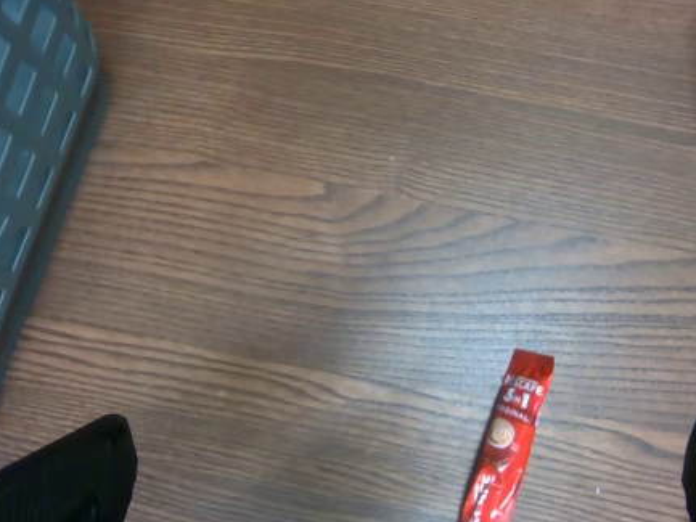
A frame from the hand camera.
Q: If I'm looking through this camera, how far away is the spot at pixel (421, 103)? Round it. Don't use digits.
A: Fourteen inches.
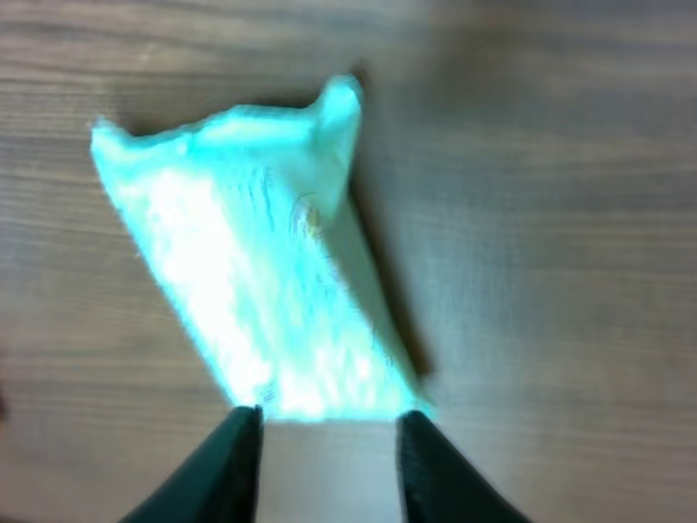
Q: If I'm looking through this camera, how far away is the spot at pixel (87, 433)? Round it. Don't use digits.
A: Ten inches.
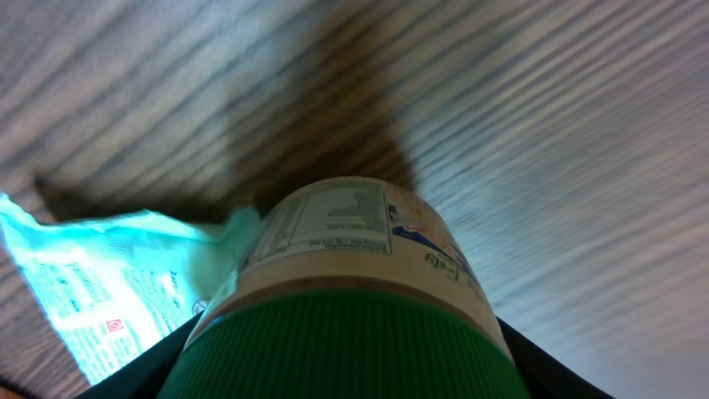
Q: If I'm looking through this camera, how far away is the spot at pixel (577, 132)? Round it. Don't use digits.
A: Five inches.
